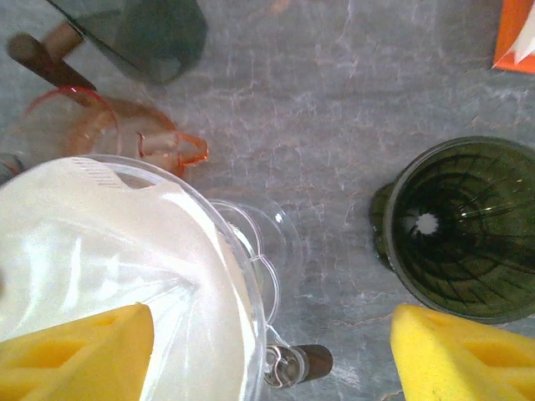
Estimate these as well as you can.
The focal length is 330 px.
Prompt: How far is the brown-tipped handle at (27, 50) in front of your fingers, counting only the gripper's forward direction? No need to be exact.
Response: 16 centimeters.

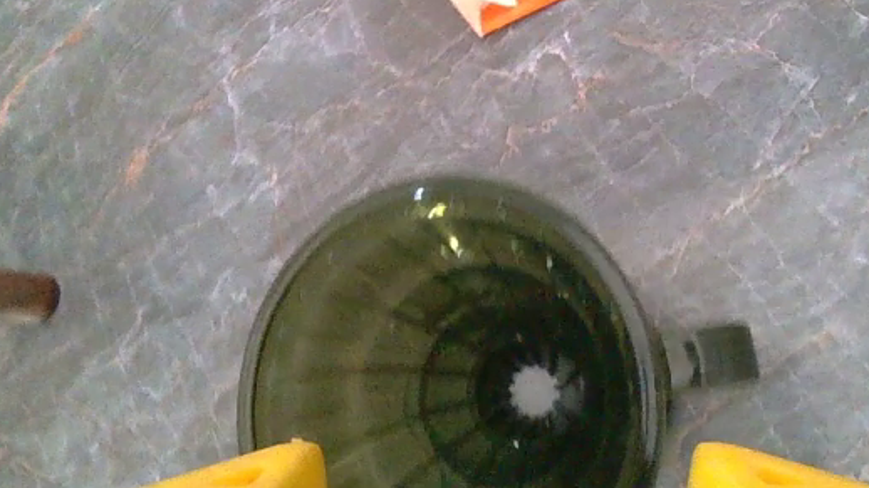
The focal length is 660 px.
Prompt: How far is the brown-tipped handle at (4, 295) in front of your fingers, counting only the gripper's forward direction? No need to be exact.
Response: 15 centimeters.

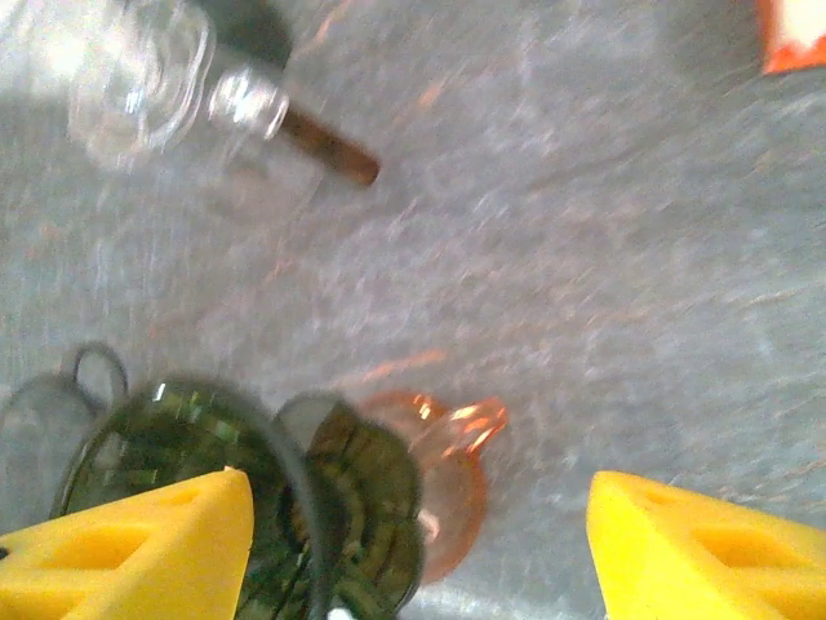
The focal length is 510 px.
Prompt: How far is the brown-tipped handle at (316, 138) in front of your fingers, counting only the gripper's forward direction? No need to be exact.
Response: 21 centimeters.

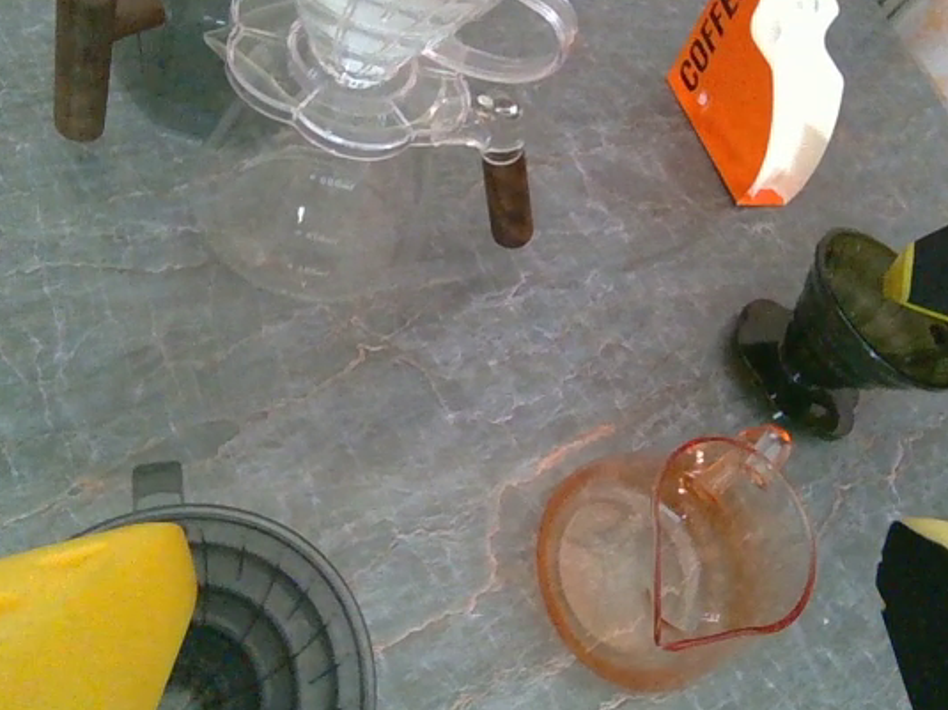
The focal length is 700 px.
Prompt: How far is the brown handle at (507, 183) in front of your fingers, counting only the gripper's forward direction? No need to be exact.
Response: 25 centimeters.

